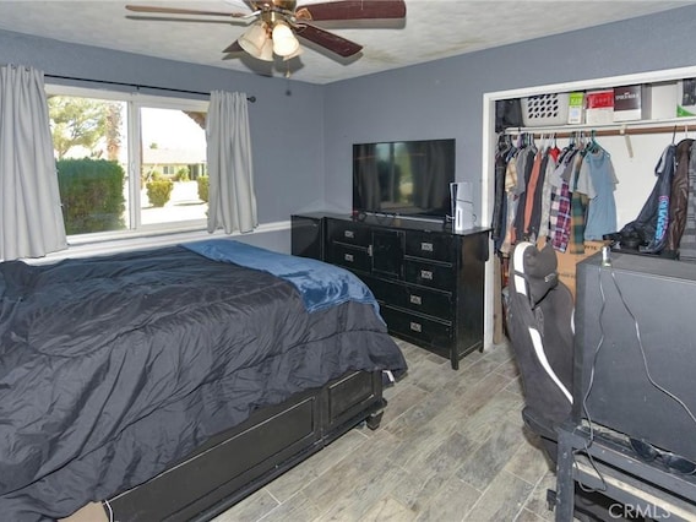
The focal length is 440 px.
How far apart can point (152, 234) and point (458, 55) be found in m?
3.01

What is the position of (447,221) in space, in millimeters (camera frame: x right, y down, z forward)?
(867, -347, 3856)

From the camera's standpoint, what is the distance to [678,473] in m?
1.11

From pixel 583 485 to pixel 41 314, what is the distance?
7.05ft

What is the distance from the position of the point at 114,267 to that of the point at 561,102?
11.5 ft

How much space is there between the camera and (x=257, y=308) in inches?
81.6

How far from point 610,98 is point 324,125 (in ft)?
9.25

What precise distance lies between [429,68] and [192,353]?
10.6 ft

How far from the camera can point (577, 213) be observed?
3.59m

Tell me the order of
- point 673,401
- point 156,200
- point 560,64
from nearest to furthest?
point 673,401 < point 560,64 < point 156,200

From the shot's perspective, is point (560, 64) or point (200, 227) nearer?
point (560, 64)

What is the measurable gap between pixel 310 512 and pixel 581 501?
114cm

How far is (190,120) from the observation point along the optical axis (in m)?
4.06

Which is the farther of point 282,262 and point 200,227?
point 200,227

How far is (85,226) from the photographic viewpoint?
355 centimetres

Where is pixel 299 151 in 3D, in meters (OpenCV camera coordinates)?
(-0.53, -1.20, 4.83)

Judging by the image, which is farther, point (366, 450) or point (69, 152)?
point (69, 152)

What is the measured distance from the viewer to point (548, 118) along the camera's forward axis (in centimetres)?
363

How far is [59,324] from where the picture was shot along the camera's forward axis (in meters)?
1.80

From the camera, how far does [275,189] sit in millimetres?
4664

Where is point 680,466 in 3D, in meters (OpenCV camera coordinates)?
(0.84, 0.52, 1.12)

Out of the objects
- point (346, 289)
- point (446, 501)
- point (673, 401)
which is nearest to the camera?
point (673, 401)

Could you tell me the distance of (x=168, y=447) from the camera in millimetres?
1718
